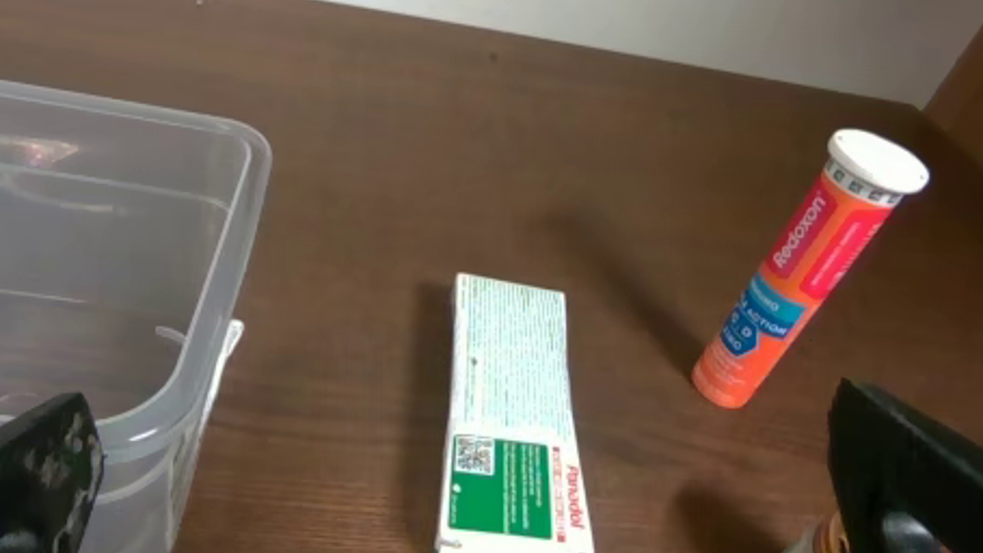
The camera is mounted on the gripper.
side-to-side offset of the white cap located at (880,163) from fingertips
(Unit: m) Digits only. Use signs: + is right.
0.159
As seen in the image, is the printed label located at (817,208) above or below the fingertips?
above
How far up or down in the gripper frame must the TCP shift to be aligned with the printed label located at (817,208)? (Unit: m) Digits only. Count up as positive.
-0.050
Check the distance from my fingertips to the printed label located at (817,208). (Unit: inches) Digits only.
8.8
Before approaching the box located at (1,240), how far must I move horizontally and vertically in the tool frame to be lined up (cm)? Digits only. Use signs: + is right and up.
-17.6, -6.9
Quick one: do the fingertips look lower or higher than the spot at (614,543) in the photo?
higher
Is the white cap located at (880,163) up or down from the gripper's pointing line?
down
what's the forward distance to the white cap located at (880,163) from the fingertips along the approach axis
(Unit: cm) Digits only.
15.8
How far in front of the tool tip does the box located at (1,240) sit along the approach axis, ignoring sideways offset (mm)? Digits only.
171
